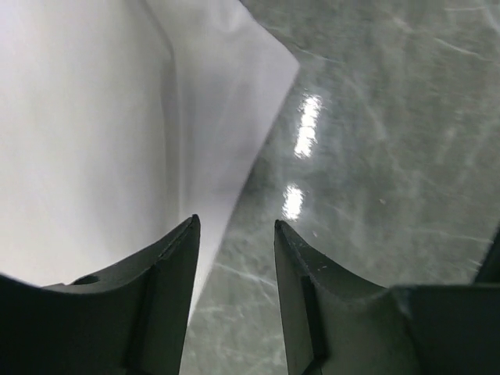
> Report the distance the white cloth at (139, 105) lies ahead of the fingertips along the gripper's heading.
4.8cm
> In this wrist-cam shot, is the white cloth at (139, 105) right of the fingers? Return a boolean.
false
